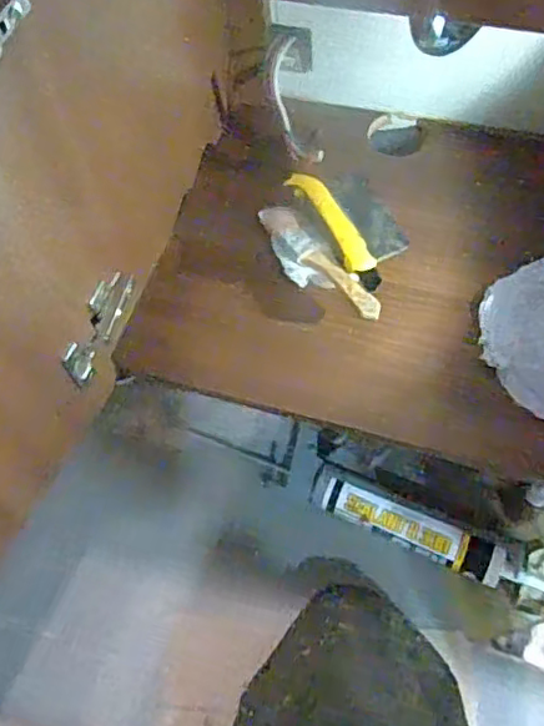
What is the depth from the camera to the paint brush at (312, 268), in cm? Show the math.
Edges: (263, 208), (370, 321)
True span across the line of sight ≈ 16.0 cm
Span in pixels = √((370 - 263)² + (321 - 208)²) = 156 px
Focal length ≈ 700 px
Distance = focal length × true span / span in pixels = 700 × 16.0 / 156 = 71.8 cm
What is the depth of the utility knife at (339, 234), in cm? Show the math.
Edges: (296, 172), (377, 287)
True span across the line of sight ≈ 14.6 cm
Span in pixels = √((377 - 296)² + (287 - 172)²) = 141 px
Distance = focal length × true span / span in pixels = 700 × 14.6 / 141 = 72.5 cm
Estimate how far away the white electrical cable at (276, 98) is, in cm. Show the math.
Edges: (280, 35), (312, 165)
True span across the line of sight ≈ 16.3 cm
Span in pixels = √((312 - 280)² + (165 - 35)²) = 134 px
Distance = focal length × true span / span in pixels = 700 × 16.3 / 134 = 85.1 cm
